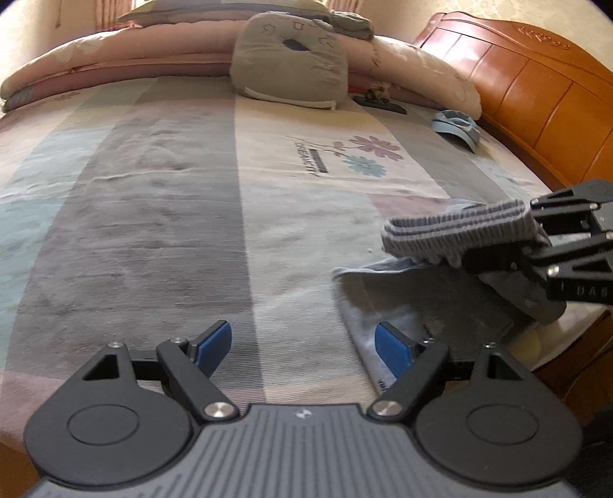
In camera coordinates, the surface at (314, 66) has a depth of 588 millimetres.
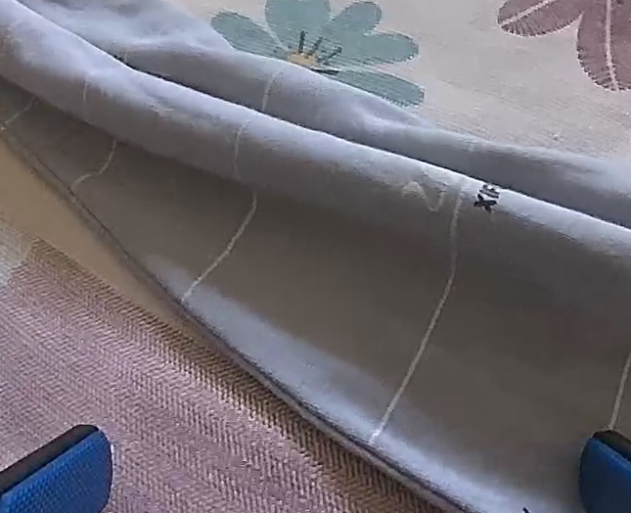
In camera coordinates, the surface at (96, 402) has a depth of 170 millimetres.
